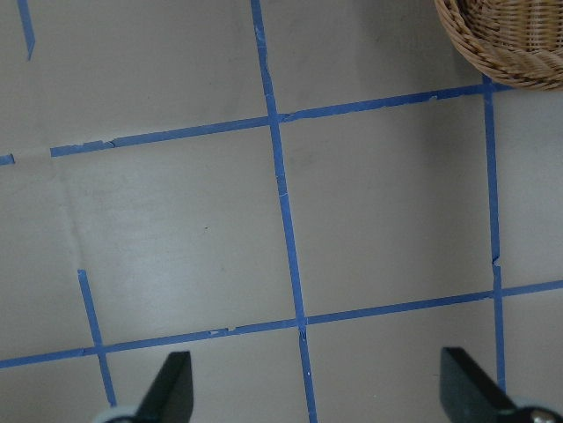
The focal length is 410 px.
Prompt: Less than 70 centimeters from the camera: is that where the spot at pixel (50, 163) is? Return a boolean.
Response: true

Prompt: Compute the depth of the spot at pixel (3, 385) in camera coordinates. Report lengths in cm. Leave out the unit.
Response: 50.0

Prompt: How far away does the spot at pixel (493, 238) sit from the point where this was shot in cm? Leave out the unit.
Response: 47.4

